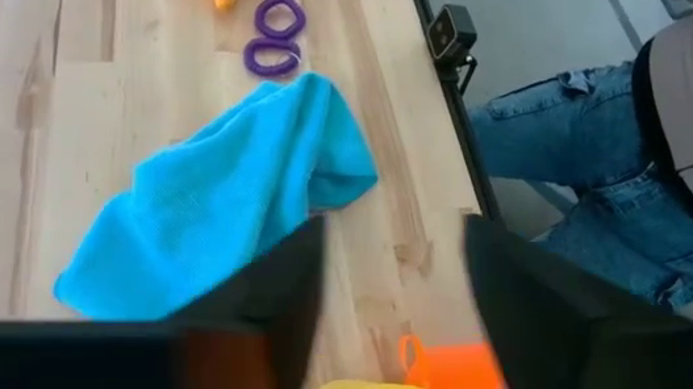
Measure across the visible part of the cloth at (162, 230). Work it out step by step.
True span ≈ 25.3 cm
Endpoints: (56, 297), (350, 115)
Apparent span = √((350 - 56)² + (297 - 115)²) = 346 px
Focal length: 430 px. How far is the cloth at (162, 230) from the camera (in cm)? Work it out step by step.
Depth = focal length · true span / apparent span = 430 · 25.3 / 346 = 31.4 cm
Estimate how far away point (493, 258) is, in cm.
8.9
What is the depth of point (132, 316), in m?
0.284
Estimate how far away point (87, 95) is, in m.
0.354
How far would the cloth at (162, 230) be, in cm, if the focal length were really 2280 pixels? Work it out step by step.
Depth = focal length · true span / apparent span = 2280 · 25.3 / 346 = 166.7 cm
